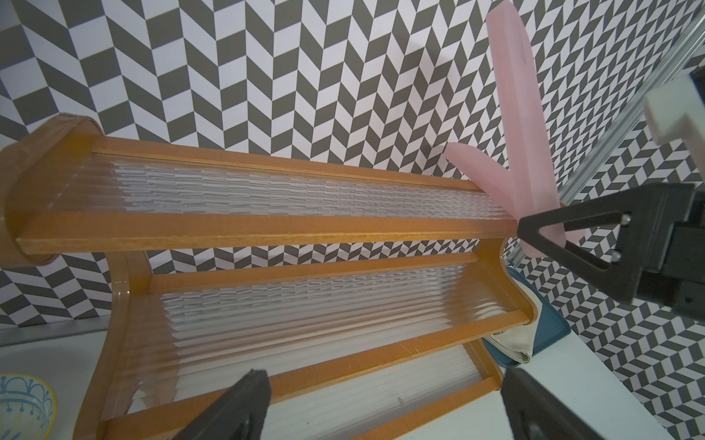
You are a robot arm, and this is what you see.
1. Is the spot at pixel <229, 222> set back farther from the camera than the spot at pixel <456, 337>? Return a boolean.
false
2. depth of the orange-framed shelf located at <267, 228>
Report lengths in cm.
15.2 centimeters
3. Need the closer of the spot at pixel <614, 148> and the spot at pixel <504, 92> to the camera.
the spot at pixel <504, 92>
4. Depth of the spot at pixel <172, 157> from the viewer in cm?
17.7 centimeters
